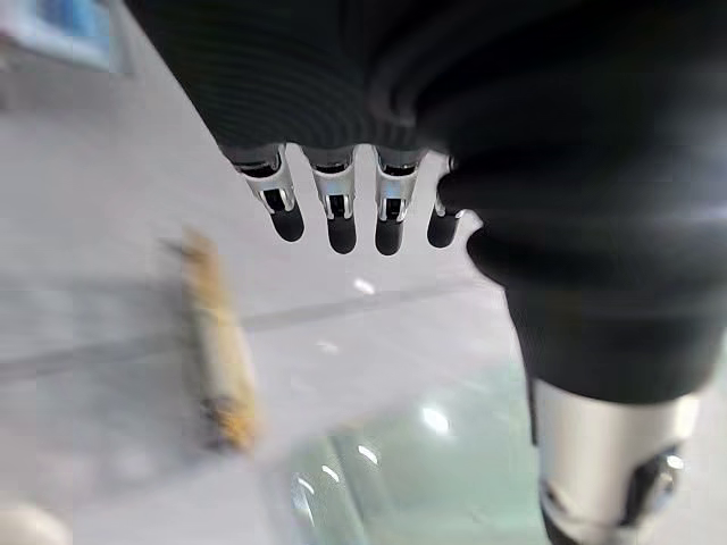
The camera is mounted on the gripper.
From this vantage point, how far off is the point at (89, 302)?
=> About 19.4 in
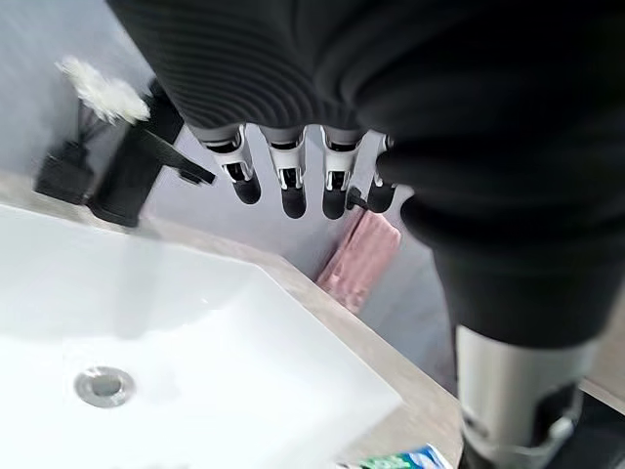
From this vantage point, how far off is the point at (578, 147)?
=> About 1.8 in
